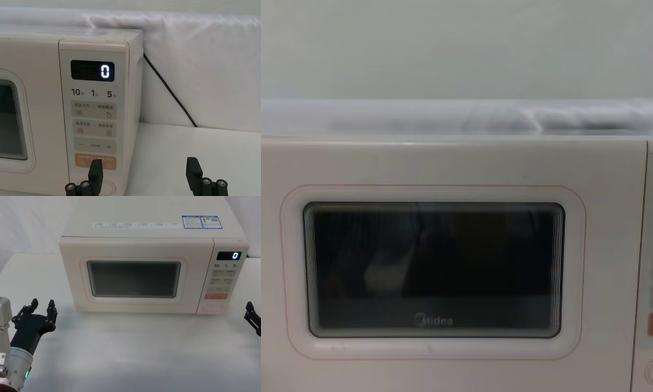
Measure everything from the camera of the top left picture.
- Depth reading at the button @ (109, 185)?
[A] 22 inches
[B] 13 inches
- [B]
- Need to know the nearer one: the point at (6, 184) or the point at (78, 89).
[A] the point at (6, 184)
[B] the point at (78, 89)
- [B]
- Is the point at (28, 183) more remote from the camera than the point at (99, 36)?
[A] No
[B] Yes
- [B]
- How far is the point at (224, 102) from me, looking through this camera?
[A] 37 inches
[B] 101 inches
[C] 22 inches
[D] 61 inches
- [C]
- Figure out whether the point at (124, 66) or the point at (2, 157) is nearer the camera.
[A] the point at (2, 157)
[B] the point at (124, 66)
- [B]
- How much distance lies between the point at (99, 36) and the point at (2, 157), point to point?
[A] 5 inches
[B] 9 inches
[C] 3 inches
[D] 16 inches
- [B]
